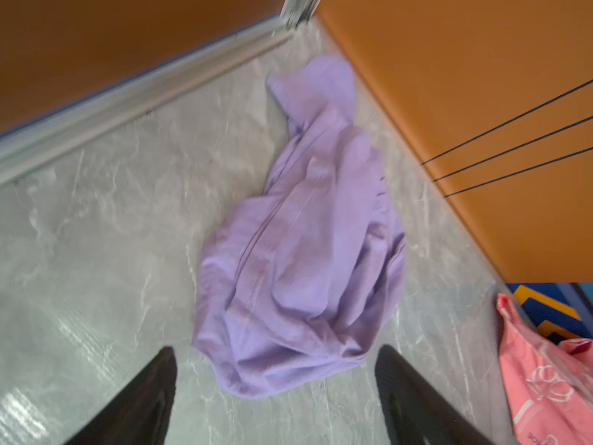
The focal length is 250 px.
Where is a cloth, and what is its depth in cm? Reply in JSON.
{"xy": [301, 247], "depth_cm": 25.3}
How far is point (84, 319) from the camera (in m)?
0.22
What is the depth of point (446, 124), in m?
0.40
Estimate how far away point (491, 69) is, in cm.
32.9
